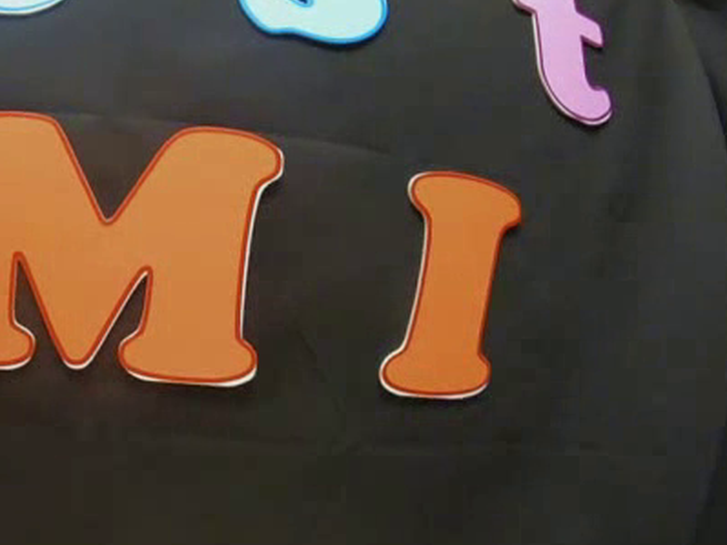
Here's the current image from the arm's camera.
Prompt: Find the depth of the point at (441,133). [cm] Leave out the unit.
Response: 68.6

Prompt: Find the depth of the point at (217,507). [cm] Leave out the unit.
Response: 57.7

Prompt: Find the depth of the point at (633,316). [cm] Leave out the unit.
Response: 80.7

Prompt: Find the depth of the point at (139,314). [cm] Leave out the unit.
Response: 53.5

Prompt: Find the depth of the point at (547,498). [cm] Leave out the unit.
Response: 76.3

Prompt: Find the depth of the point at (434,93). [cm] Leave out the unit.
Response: 68.5

